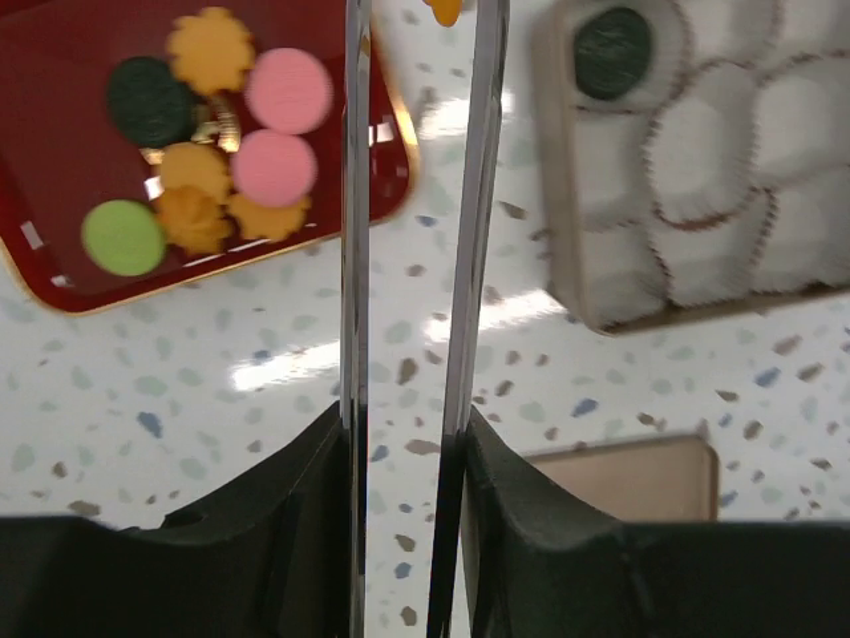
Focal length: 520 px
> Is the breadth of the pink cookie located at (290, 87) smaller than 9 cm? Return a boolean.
true
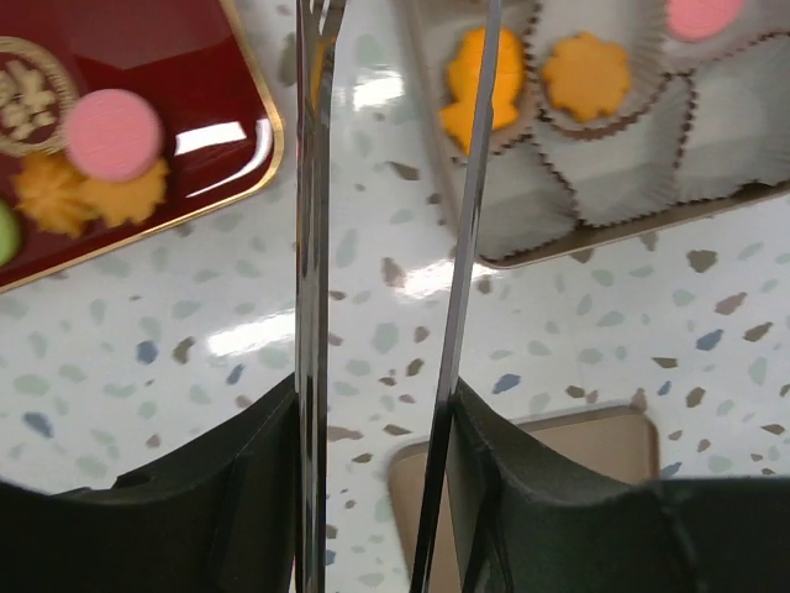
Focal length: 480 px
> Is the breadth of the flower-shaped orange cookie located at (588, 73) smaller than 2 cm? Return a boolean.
false
